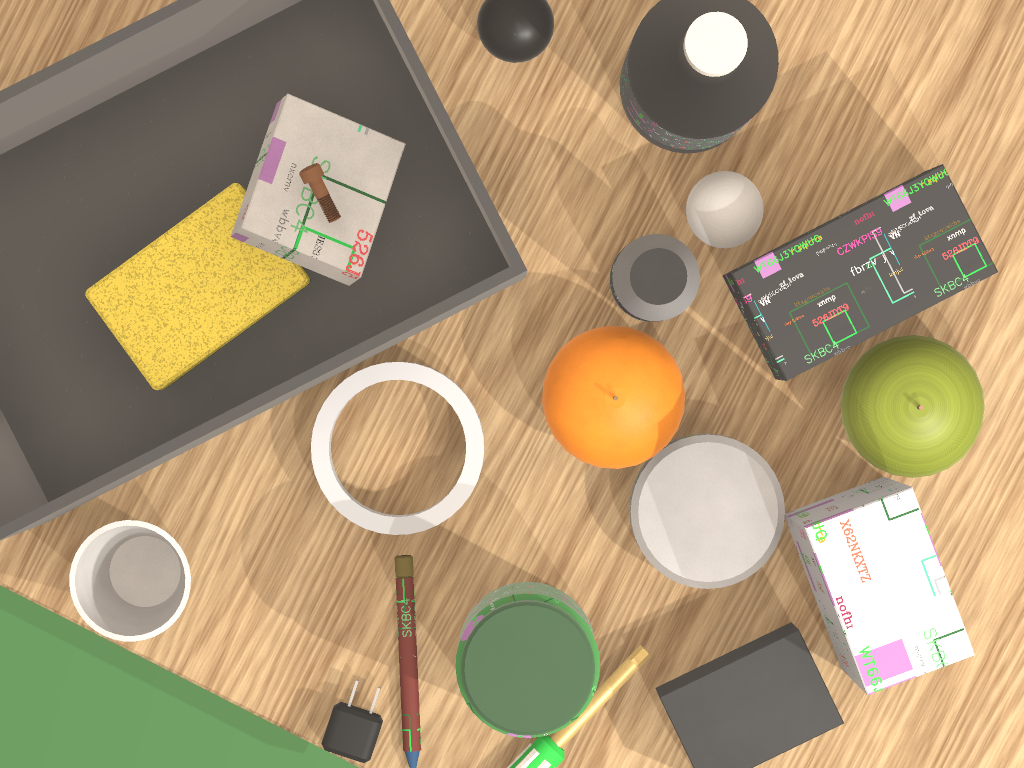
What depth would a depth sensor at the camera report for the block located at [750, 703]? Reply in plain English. 207 centimeters, roughly.
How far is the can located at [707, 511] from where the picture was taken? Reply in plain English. Close to 209 centimeters.
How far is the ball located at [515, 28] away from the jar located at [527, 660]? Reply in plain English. They're about 35 centimeters apart.
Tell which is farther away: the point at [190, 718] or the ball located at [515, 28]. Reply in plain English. The farther one is the point at [190, 718].
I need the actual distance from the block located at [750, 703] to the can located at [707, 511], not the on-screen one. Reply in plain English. Around 11 centimeters, point to point.
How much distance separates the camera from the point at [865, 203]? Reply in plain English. 205 centimeters or so.
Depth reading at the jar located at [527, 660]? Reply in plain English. The jar located at [527, 660] sits about 201 centimeters away.
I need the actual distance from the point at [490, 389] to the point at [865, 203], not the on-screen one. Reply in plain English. Roughly 24 centimeters.
